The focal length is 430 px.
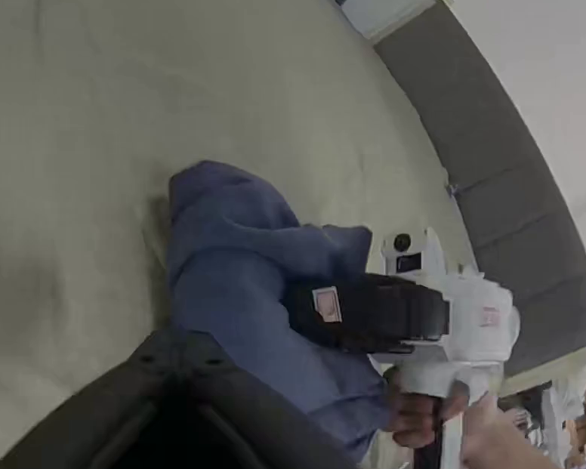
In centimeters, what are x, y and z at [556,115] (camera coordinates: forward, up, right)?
(233.0, 63.6, 168.1)

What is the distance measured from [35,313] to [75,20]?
183mm

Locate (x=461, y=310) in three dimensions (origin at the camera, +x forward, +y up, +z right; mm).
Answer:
(313, -59, 128)

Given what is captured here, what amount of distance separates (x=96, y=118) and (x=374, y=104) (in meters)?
0.749

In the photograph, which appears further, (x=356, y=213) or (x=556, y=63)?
(x=556, y=63)

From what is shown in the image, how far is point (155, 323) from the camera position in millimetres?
201

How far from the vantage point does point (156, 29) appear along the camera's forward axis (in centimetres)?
29.0

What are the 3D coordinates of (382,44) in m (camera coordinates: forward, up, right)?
(1.363, 0.629, 0.331)

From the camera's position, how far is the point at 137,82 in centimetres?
24.9

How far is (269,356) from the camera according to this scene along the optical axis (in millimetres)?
216

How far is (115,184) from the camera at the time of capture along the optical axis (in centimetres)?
20.7

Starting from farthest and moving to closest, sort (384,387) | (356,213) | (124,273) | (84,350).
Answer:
(356,213)
(384,387)
(124,273)
(84,350)

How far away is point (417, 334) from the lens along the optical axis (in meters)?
0.273

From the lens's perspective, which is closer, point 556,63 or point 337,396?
point 337,396

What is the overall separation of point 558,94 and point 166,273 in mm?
2629

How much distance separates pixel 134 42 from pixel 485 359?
35.6 cm

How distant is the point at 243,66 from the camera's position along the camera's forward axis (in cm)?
40.0

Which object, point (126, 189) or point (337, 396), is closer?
point (126, 189)

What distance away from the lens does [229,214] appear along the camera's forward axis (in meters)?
0.230

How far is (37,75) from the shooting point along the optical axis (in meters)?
0.181

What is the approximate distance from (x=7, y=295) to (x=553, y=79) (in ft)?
8.312

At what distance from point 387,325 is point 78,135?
0.214m

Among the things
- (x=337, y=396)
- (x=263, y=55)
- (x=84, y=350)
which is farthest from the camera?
(x=263, y=55)
